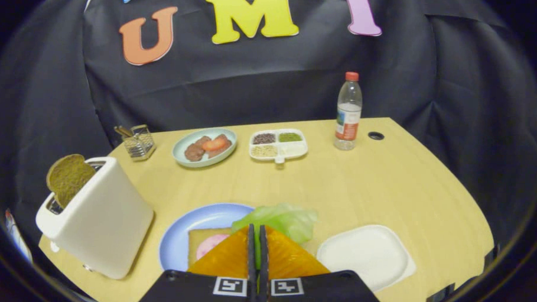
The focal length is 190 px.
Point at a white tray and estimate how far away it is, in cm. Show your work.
Pixel: (290, 150)
Edge pixels: (249, 146), (307, 146)
Apparent size = 307 − 249 = 58 px
Actual size ≈ 16.2 cm
Distance = focal length × actual size ÷ apparent size = 190 × 16.2 ÷ 58 = 53.1 cm
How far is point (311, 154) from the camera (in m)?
0.50
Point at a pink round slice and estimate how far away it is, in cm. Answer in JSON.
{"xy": [211, 242], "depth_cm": 23.2}
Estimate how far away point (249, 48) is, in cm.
66.0
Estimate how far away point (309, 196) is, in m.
0.36
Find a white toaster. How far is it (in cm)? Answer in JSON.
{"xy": [117, 224], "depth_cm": 20.6}
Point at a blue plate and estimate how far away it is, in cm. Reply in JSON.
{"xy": [217, 215], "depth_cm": 31.6}
